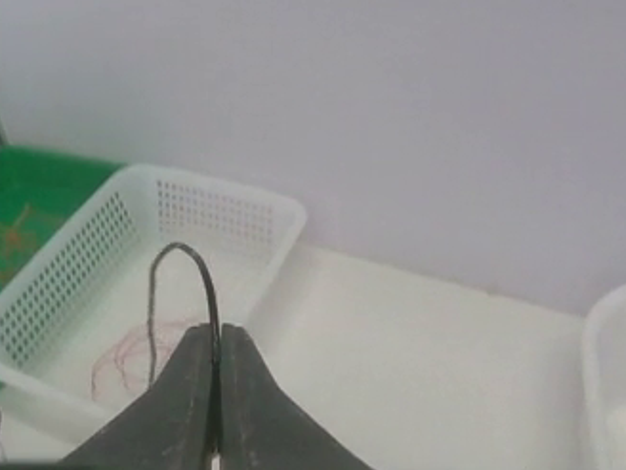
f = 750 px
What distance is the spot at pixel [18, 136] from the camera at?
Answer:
It's 108.2 cm away.
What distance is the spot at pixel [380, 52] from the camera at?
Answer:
It's 76.5 cm away.
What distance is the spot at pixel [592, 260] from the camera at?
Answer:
It's 83.7 cm away.
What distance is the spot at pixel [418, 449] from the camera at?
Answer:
It's 76.0 cm away.
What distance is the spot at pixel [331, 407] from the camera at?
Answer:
It's 79.6 cm away.
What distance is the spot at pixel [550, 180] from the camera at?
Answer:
It's 79.1 cm away.
